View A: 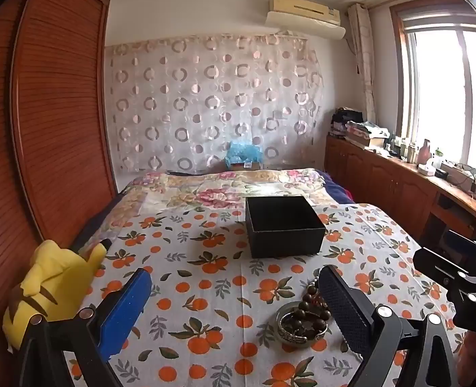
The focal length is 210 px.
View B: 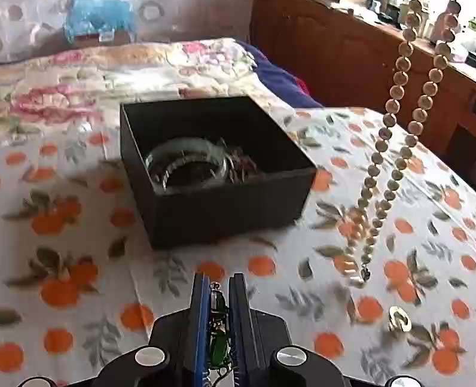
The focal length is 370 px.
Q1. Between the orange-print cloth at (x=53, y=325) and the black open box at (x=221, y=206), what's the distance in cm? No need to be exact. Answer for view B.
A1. approx. 14 centimetres

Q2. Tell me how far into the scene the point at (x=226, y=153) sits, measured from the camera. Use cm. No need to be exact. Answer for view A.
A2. approx. 221 centimetres

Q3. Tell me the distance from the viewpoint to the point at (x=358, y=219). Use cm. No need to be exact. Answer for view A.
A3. approx. 46 centimetres

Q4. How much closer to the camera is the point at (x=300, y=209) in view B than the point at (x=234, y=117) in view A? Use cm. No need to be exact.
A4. 178 centimetres

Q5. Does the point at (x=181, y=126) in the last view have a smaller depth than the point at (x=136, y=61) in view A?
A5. yes

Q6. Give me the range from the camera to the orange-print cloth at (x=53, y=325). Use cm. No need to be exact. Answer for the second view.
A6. approx. 20 centimetres

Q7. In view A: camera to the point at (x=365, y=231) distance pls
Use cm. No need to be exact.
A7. approx. 41 centimetres

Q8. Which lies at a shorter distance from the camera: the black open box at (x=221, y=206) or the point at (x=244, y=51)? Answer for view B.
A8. the black open box at (x=221, y=206)

